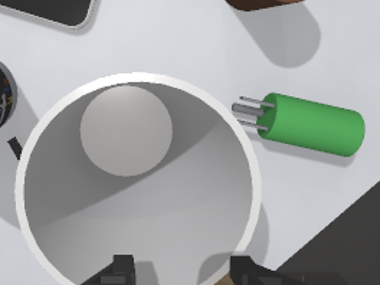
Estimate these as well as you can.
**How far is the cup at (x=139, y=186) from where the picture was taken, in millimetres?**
Its depth is about 250 millimetres.

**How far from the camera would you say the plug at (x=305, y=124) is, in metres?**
I'd say 0.247 metres.

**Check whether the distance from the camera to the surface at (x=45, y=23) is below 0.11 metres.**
no

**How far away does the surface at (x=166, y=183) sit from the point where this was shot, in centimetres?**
23.9 centimetres, roughly.

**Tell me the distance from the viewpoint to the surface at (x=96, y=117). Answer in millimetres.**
I'd estimate 252 millimetres.

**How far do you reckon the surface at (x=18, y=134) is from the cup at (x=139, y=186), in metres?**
Close to 0.076 metres.

